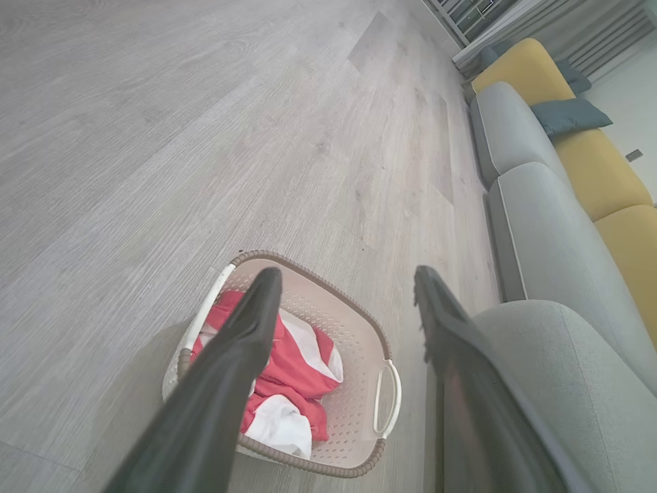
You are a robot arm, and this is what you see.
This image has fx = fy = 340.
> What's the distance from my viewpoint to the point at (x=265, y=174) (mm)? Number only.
785
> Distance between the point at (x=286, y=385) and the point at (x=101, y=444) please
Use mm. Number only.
226
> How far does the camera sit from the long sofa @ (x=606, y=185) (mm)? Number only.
1895
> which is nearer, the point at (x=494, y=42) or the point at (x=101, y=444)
point at (x=101, y=444)
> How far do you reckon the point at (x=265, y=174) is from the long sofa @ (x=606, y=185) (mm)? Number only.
2191
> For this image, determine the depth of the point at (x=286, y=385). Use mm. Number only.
504
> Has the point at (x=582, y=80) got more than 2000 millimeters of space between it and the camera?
yes
